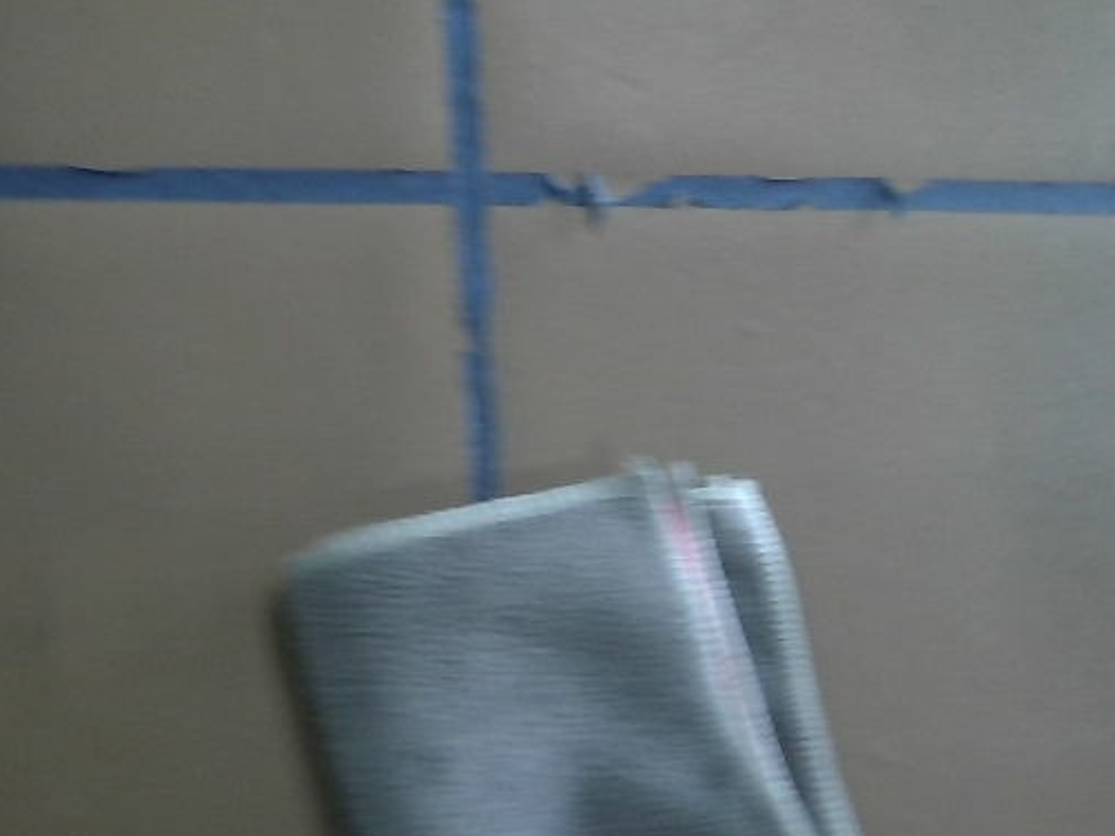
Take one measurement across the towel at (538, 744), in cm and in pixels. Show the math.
Real span ~ 13.6 cm
Endpoints: (343, 802), (811, 664)
Apparent span = sqrt((811 - 343)**2 + (802 - 664)**2) = 488 px
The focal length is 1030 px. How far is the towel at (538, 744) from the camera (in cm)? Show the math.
Depth = focal length * real span / apparent span = 1030 * 13.6 / 488 = 28.7 cm
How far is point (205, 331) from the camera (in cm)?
28.8
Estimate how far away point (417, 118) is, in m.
0.30
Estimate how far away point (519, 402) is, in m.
0.29
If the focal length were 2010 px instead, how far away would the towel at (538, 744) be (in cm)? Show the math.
Depth = focal length * real span / apparent span = 2010 * 13.6 / 488 = 56.0 cm
